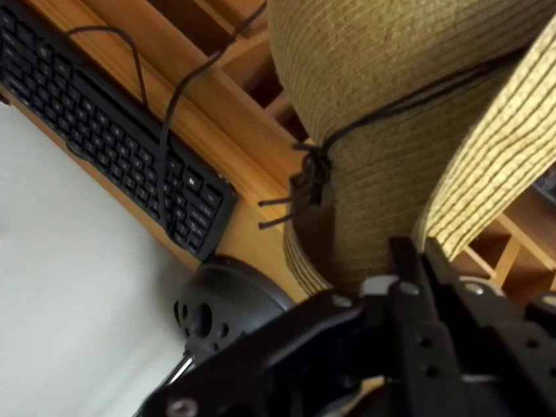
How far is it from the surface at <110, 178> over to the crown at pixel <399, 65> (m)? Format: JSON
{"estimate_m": 0.430}

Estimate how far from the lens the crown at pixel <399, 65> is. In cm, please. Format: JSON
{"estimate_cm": 17.3}

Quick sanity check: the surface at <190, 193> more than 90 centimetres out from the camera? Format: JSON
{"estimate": false}

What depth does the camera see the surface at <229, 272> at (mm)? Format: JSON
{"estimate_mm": 531}

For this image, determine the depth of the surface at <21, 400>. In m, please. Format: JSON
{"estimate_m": 0.545}

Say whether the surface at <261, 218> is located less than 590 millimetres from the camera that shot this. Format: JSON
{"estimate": true}

